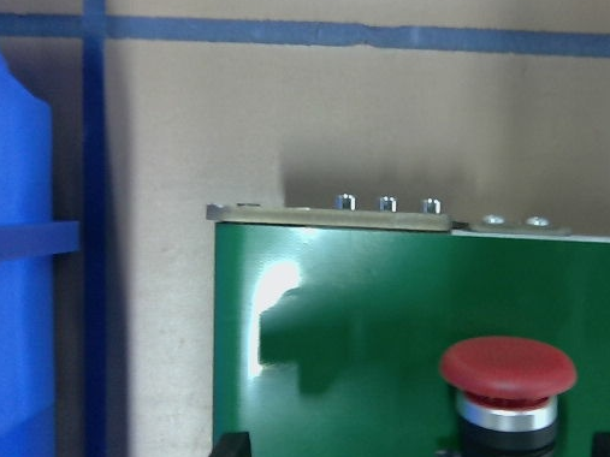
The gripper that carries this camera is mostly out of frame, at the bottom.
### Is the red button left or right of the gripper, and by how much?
Roughly 3.3 centimeters right.

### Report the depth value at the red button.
The camera is 17.6 centimeters from the red button.

